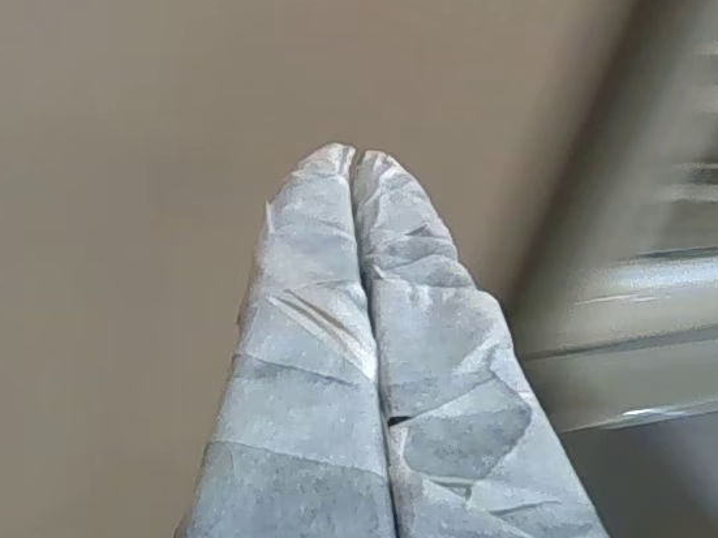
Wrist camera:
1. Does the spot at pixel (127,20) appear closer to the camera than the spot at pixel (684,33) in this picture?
Yes.
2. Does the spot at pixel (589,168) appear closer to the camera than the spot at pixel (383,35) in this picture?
No.
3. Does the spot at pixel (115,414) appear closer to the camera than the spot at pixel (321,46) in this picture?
No.
